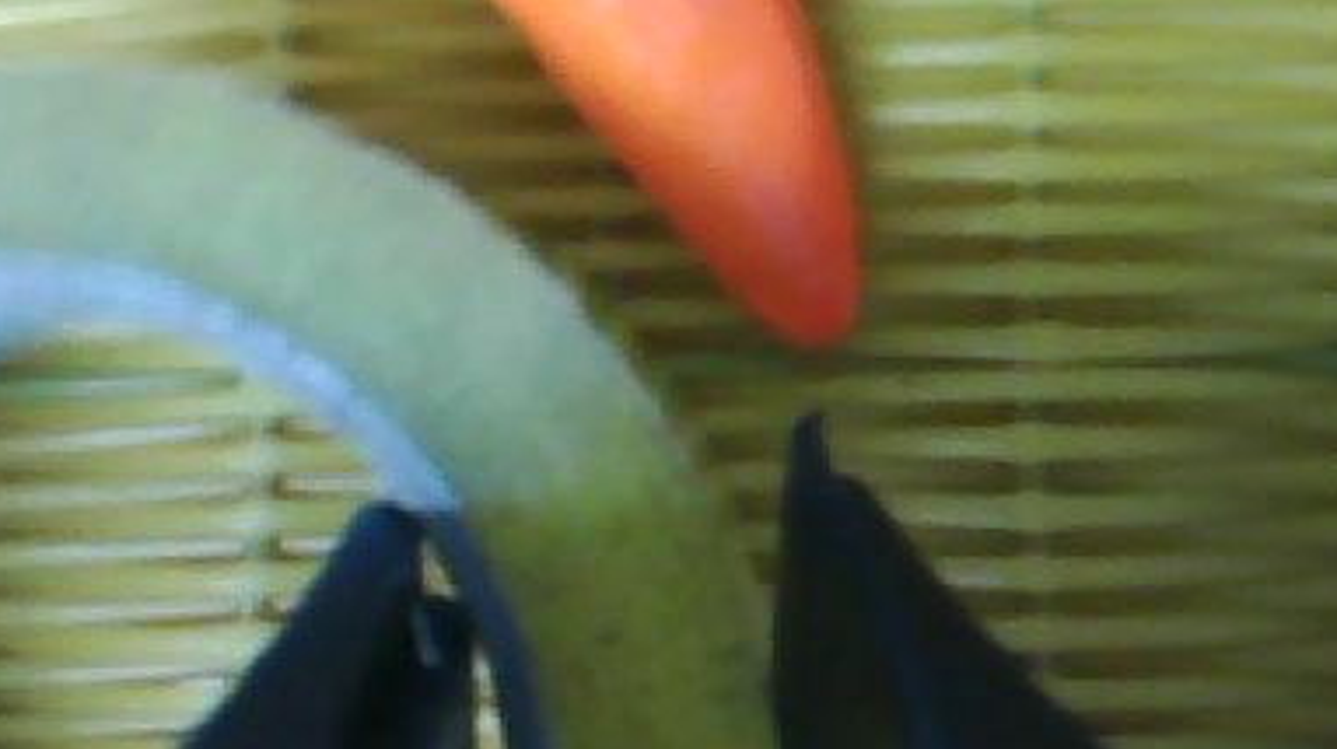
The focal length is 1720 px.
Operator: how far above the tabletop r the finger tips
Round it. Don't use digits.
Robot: Five centimetres.
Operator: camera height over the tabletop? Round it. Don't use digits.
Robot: Sixteen centimetres.
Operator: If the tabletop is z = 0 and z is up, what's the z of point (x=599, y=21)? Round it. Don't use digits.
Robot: Two centimetres.
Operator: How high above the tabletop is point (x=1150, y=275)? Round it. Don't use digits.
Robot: Zero centimetres.
